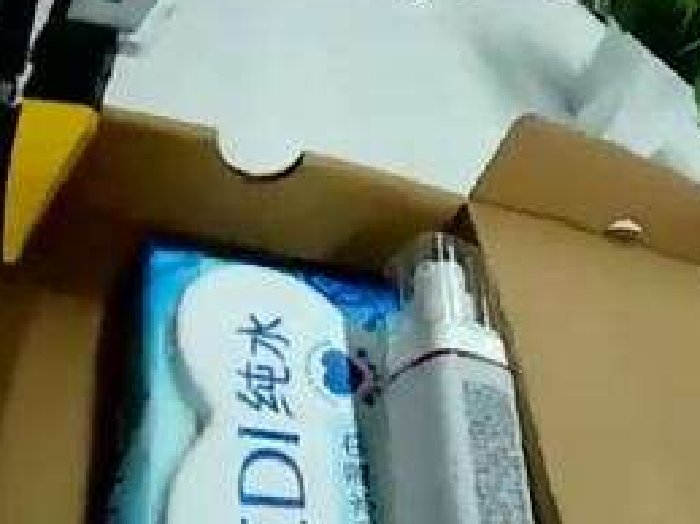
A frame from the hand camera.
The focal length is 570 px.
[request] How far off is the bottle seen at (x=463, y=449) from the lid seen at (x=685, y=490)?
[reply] 0.079 metres
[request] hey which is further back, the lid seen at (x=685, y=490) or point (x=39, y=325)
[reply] Point (x=39, y=325)
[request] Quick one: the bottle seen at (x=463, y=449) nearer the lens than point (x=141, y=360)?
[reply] Yes
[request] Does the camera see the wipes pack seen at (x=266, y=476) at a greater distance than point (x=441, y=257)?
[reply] No
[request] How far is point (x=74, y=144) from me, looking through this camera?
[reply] 0.138 metres
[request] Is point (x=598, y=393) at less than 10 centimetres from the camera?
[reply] No
